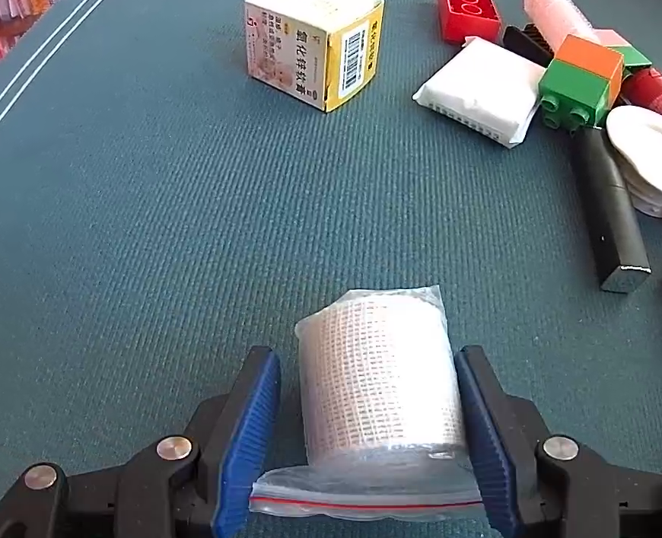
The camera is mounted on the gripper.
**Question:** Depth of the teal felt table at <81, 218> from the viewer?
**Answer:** 16.7 centimeters.

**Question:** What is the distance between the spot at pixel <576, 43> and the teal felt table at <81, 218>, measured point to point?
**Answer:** 23.7 centimeters.

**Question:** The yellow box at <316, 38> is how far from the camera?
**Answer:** 17.8 centimeters.

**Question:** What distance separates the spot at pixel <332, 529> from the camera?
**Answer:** 10.9 centimeters.

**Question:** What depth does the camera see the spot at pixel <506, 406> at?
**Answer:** 8.8 centimeters.

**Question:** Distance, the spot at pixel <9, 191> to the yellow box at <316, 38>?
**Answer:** 15.5 centimeters.

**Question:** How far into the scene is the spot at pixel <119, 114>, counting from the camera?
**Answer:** 20.3 centimeters.

